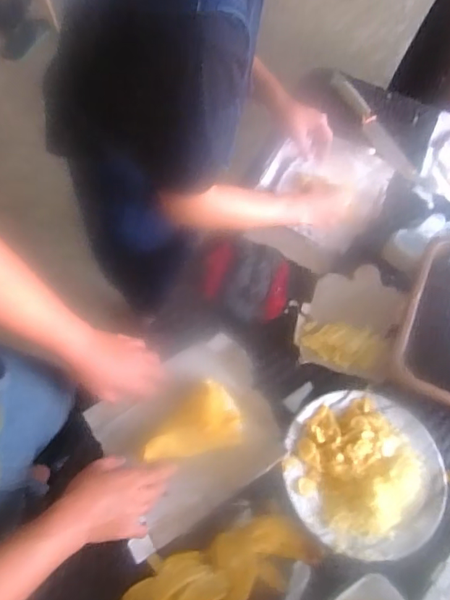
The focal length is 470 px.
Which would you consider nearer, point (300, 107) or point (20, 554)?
point (20, 554)

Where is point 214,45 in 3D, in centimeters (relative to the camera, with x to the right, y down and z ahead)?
(-1.9, -26.5, 49.2)

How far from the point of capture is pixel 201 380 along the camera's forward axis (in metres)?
0.748

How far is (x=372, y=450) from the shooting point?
769mm

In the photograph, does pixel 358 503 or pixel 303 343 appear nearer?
pixel 358 503

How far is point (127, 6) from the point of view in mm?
464

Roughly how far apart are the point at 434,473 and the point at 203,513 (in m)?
0.367

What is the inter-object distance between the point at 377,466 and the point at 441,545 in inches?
5.42

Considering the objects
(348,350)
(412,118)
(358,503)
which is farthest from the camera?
(412,118)

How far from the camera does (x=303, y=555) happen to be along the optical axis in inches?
27.02

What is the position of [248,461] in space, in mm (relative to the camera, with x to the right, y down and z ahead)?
(24, 246, 716)

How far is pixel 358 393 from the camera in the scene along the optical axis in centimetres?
78.1

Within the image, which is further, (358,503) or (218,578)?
(358,503)

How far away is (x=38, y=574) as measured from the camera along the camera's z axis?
470 millimetres

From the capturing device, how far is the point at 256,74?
31.53 inches

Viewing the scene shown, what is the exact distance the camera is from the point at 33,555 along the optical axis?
471 mm

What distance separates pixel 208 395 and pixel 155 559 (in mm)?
245

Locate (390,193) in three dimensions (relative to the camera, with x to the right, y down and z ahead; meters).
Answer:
(0.315, -0.211, 0.998)

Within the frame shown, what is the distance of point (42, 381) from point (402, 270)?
0.623 m

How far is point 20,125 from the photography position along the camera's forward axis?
2.036 meters

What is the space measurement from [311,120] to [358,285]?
11.89 inches

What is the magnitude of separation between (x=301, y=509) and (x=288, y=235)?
1.538 feet

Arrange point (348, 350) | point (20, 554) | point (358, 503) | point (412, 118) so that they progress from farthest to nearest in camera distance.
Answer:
point (412, 118) > point (348, 350) > point (358, 503) > point (20, 554)
